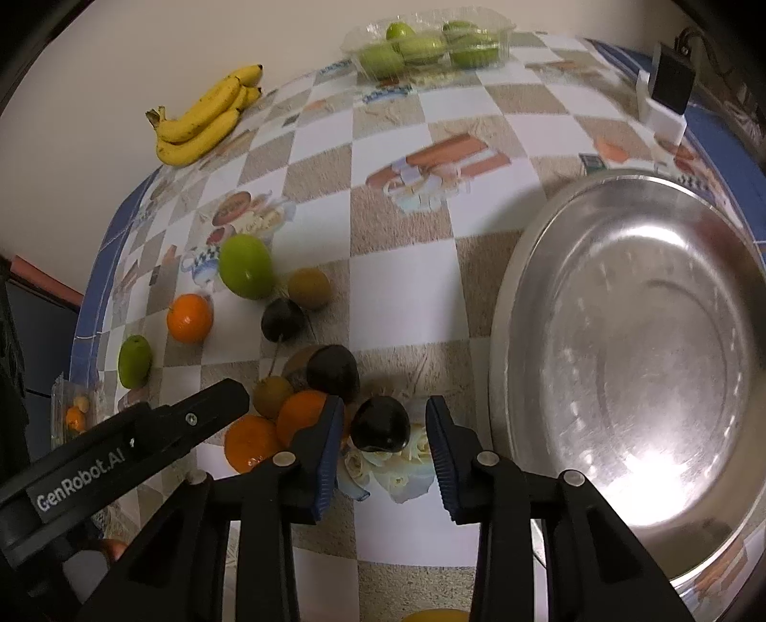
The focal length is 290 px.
the dark round fruit at <381, 422>, width
a: 1.4 centimeters
b: 2.7 centimeters
c: 0.7 centimeters
b: 2.7 centimeters
Is the dark glossy fruit at <331, 370>'s width under 5 centimeters?
a: No
b: Yes
b: Yes
Let me know the depth of the steel bowl at <628, 363>.
a: 24.6 centimeters
b: 11.2 centimeters
c: 16.6 centimeters
b: 11.2 centimeters
